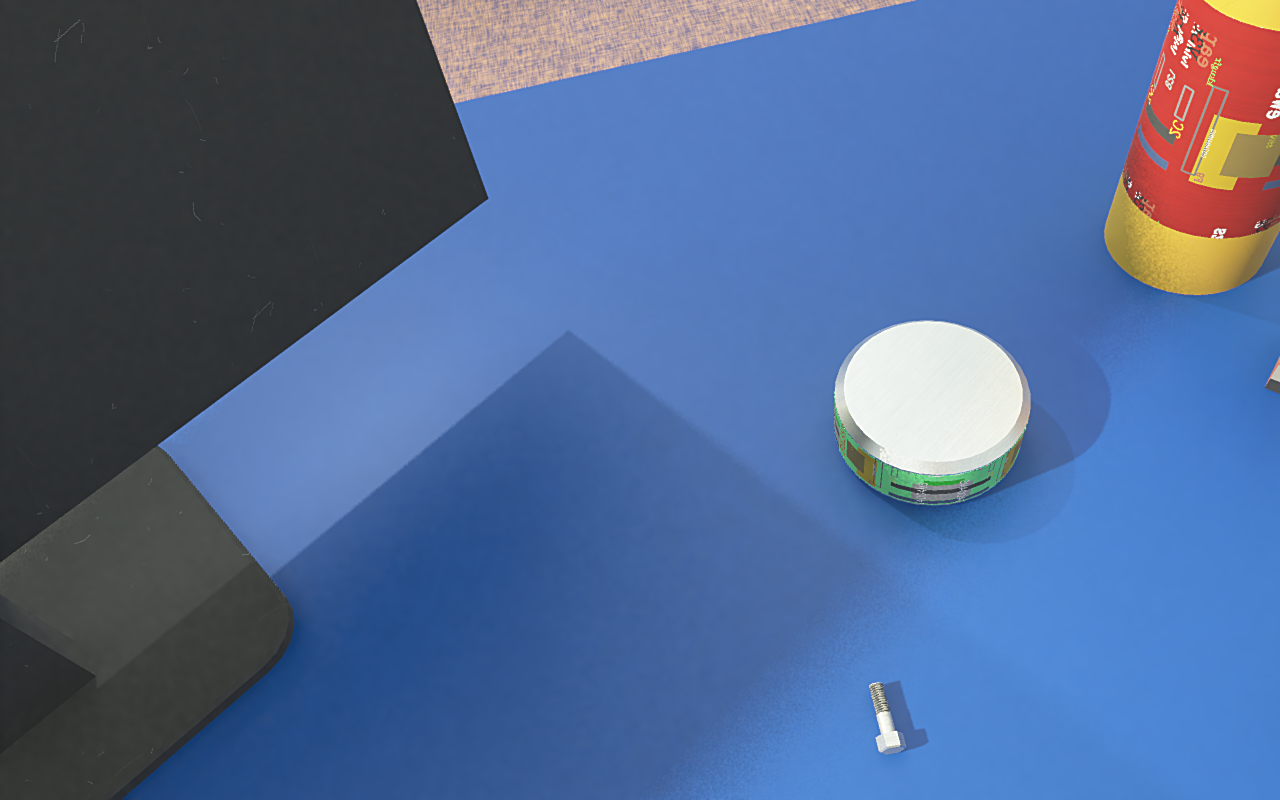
Say the depth of the bolt near (885, 722). Report lengths in millimeters. No need to be exact. Answer in a sentence. Answer: The bolt near (885, 722) is at a depth of 393 mm.
What distance separates the can near (930, 412) from the bolt near (885, 722) (millimeters)? No need to be exact. Answer in a sentence. Answer: The distance of the can near (930, 412) from the bolt near (885, 722) is about 134 mm.
Which one is less deep in the scene, pixel (874, 602) or pixel (566, 63)? Answer in a sentence. Answer: Of pixel (566, 63) and pixel (874, 602), the one nearer the lens is pixel (874, 602).
Could you check if the can near (930, 412) is closer to the camera than 200 mm? Answer yes or no. Answer: no
